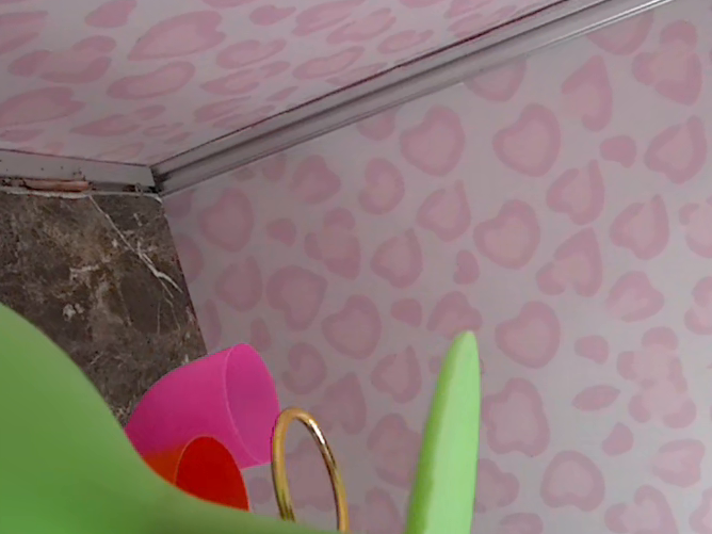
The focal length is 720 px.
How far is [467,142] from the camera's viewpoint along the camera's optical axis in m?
0.804

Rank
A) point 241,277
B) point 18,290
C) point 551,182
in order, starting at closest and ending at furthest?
1. point 18,290
2. point 551,182
3. point 241,277

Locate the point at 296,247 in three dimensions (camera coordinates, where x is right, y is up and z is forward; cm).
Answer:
(-7.0, 1.9, 86.2)

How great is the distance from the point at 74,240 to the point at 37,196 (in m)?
0.048

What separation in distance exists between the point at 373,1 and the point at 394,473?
514 mm

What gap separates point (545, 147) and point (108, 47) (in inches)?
18.46

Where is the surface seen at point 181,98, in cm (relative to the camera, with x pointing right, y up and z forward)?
(-15.5, 13.9, 65.9)

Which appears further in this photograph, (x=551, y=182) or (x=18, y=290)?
(x=551, y=182)

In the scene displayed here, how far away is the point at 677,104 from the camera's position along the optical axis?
2.458ft

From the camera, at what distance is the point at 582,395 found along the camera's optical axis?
799mm

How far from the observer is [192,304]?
815 millimetres

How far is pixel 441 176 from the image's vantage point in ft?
2.674

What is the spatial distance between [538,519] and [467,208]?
353 mm

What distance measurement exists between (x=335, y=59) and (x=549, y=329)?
36.3 centimetres

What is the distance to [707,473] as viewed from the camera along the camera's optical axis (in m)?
0.773

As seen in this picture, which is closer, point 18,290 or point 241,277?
point 18,290

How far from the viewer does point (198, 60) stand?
583 mm

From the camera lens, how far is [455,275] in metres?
0.822

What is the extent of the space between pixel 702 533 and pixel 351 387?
17.03 inches

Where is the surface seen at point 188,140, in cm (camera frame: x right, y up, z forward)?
(-18.0, 12.5, 79.2)

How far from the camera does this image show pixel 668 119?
2.469ft

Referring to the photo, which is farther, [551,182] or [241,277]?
[241,277]

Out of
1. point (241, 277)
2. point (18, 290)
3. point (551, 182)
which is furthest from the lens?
point (241, 277)
